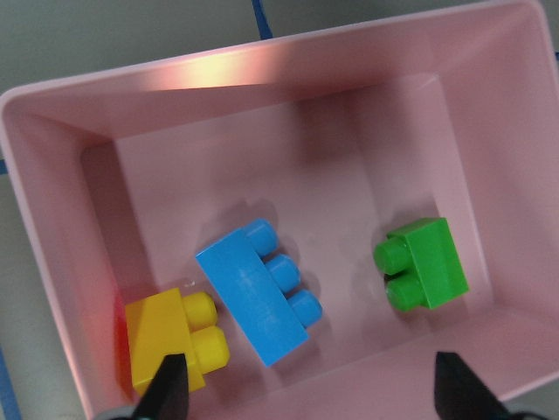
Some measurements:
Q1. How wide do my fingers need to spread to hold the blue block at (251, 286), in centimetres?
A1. ~5.6 centimetres

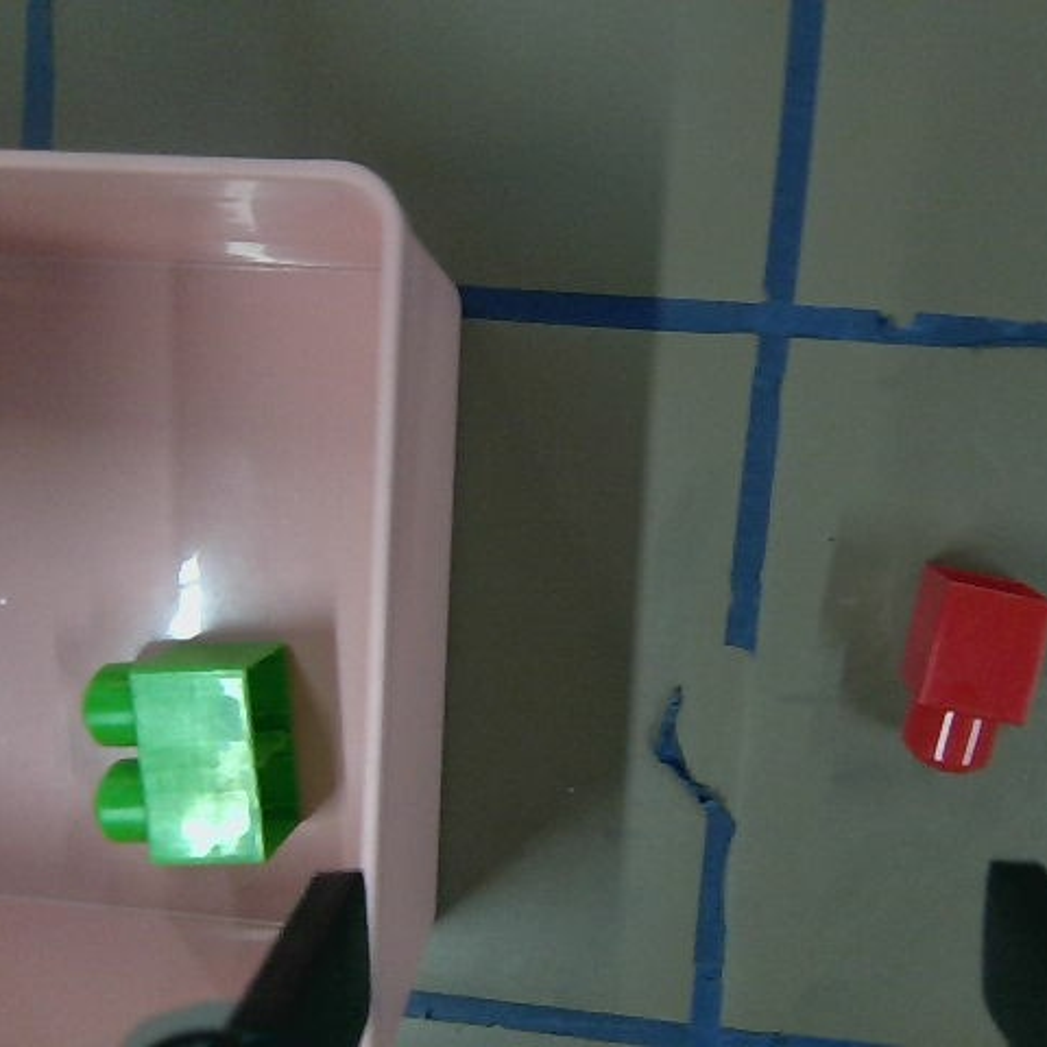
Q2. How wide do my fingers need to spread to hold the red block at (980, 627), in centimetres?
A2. ~3.7 centimetres

